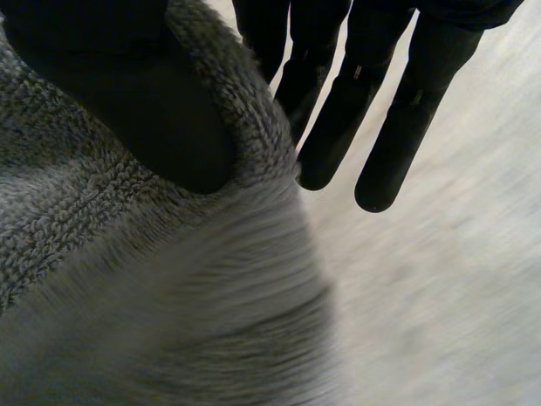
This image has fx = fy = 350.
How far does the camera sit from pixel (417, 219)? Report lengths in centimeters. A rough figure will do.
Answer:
52
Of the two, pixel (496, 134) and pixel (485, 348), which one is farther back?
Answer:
pixel (496, 134)
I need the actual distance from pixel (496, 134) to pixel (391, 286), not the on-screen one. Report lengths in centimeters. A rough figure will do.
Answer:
31
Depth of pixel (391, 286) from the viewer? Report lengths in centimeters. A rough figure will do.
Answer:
48
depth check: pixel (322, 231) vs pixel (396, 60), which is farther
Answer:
pixel (396, 60)
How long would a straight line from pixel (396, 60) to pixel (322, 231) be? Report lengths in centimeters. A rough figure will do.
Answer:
36
